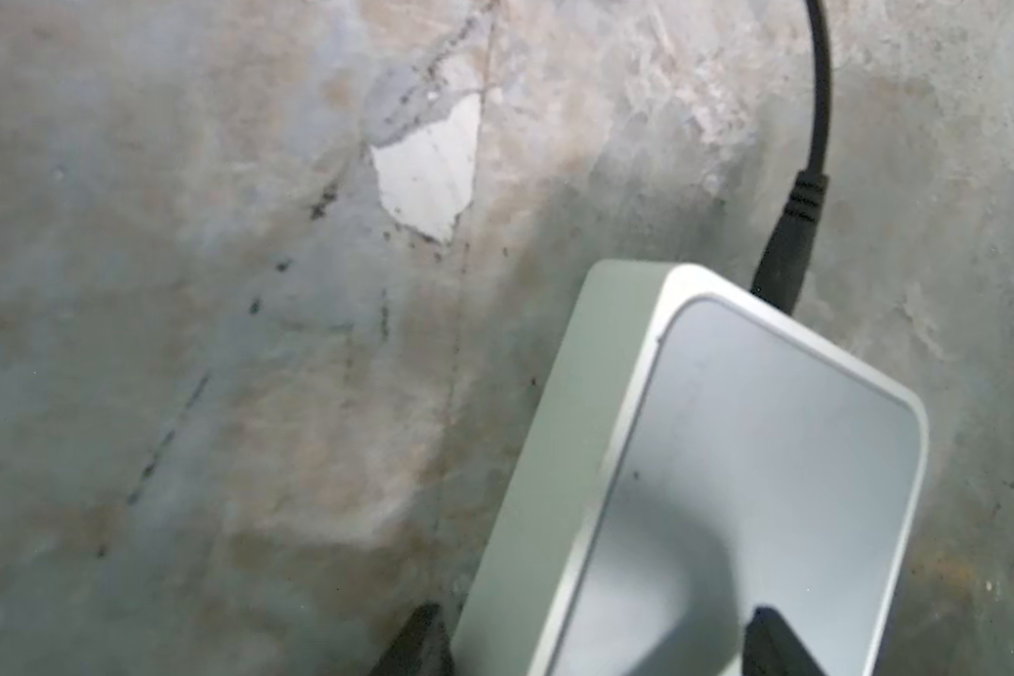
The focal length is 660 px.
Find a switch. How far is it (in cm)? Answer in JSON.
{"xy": [739, 449], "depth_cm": 9.7}
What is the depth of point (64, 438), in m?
0.076
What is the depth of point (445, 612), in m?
0.100
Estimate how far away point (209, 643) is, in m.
0.084
